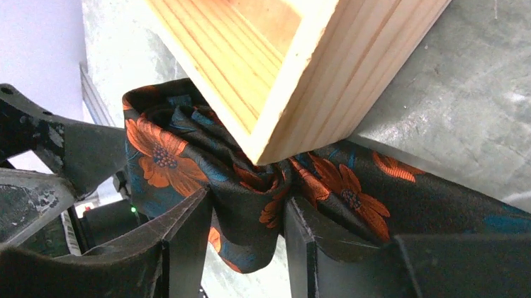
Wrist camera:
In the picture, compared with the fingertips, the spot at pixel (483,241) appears lower.
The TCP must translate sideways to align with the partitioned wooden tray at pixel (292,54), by 1.4cm right.
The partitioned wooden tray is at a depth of 7.2cm.
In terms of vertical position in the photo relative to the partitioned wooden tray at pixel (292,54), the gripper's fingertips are further down.
